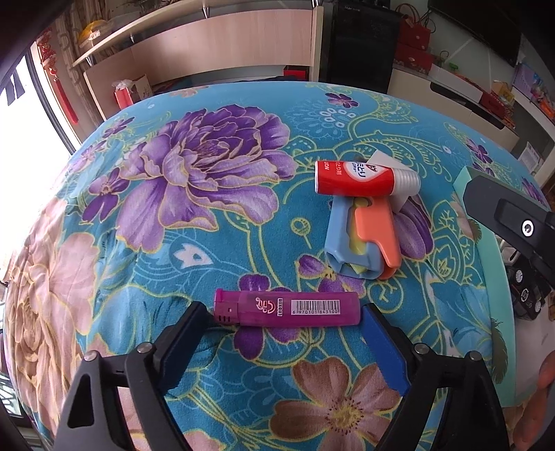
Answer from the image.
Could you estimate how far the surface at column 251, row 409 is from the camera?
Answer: Looks like 8.8 cm.
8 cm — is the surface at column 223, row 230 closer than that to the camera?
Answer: no
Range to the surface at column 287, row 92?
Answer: The surface at column 287, row 92 sits about 24.5 cm away.
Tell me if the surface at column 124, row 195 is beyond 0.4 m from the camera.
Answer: no
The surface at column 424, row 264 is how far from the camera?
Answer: The depth is 13.1 cm.
